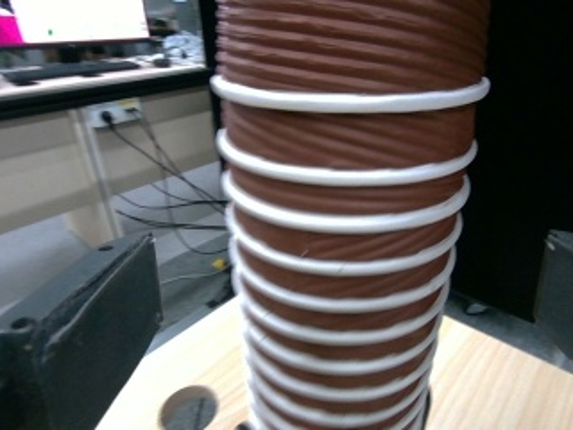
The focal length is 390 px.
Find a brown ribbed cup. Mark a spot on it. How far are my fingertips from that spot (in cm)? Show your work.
Where the fingertips would meet: pixel (349, 241), depth ≈ 11.4 cm
Brown ribbed cup: pixel (371, 47), depth ≈ 9.3 cm
Ahead = object depth − fingertip depth = 9.3 − 11.4 = -2.1 cm
Right of the fingertips ≈ 0.4 cm
Down from the fingertips ≈ -4.8 cm
Straight-line distance = √(ahead² + right² + down²) = √((-2.1)² + 0.4² + (-4.8)²) = 5.3 cm
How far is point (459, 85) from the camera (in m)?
0.104
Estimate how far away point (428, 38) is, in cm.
9.5
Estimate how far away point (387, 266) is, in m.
0.115
